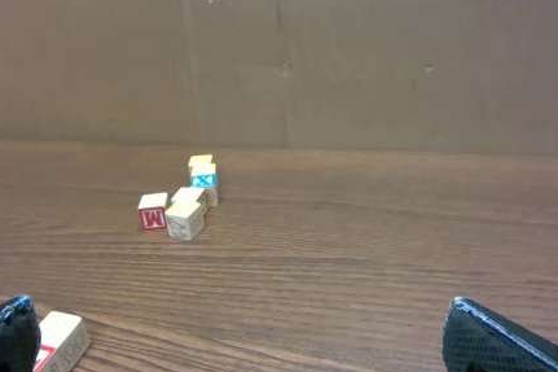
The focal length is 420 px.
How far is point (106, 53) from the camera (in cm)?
69.3
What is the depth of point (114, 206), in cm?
53.9
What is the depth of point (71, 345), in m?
0.313
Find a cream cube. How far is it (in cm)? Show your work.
Pixel: (185, 218)
Edge pixels: (183, 201), (187, 238)
Apparent span = √((187 − 183)² + (238 − 201)²) = 37 px
Actual span ≈ 4.0 cm
Depth = focal length × actual span / apparent span = 420 × 4.0 / 37 = 45.4 cm
